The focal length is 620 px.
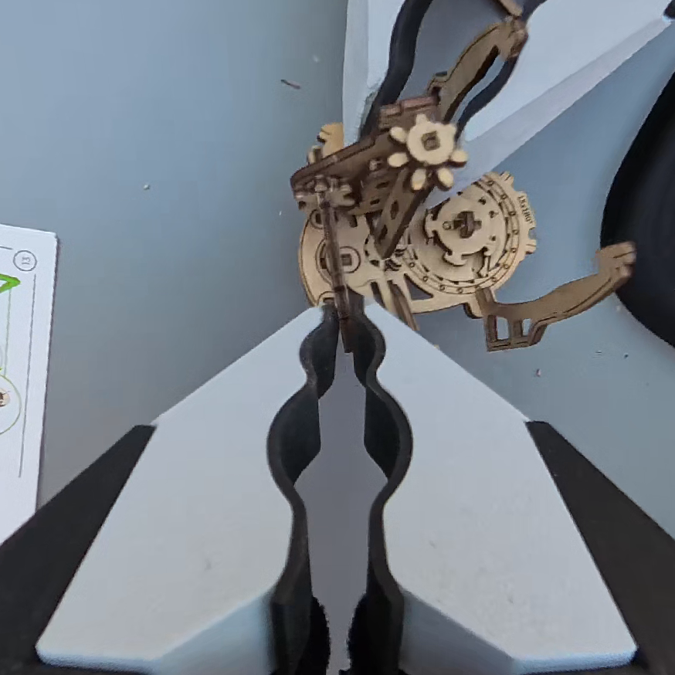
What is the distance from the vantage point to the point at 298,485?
0.234 metres

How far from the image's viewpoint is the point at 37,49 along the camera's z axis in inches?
7.22

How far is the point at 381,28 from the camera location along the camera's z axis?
13.7 centimetres

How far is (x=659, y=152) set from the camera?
221mm

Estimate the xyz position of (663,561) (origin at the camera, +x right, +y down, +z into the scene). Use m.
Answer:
(0.039, 0.027, 0.072)

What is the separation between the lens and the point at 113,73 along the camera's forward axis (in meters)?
0.189

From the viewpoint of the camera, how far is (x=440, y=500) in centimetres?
8.1

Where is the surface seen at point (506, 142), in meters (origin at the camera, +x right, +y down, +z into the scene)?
(0.039, -0.044, 0.144)

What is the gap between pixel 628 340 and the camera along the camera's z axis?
253mm

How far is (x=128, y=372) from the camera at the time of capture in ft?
0.688

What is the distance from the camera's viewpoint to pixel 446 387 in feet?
0.337
